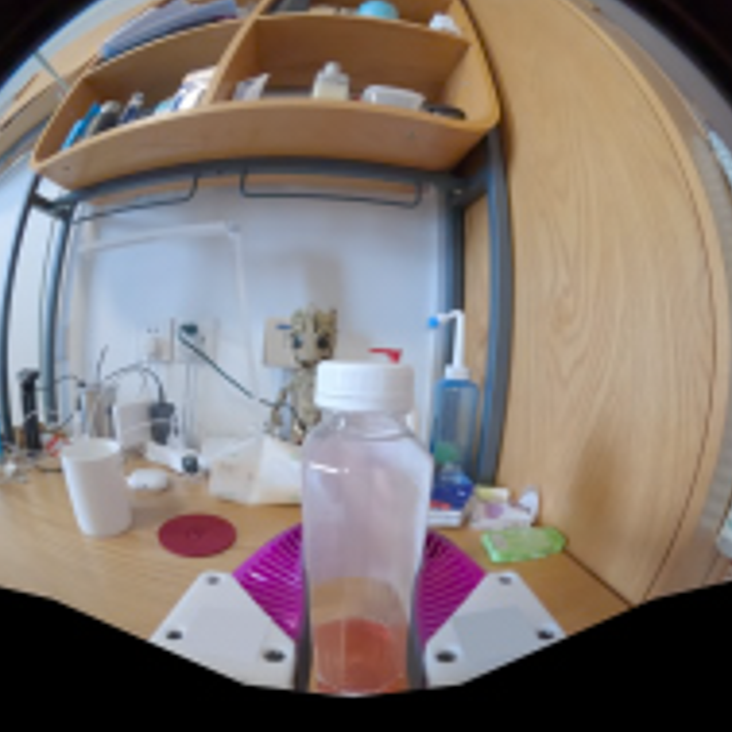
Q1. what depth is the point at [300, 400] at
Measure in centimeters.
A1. 48.4

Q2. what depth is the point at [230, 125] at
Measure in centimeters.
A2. 35.0

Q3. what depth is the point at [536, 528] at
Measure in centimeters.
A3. 31.0

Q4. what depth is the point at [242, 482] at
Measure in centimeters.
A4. 37.5

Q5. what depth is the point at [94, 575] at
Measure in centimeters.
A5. 17.3

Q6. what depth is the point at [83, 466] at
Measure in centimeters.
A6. 22.1

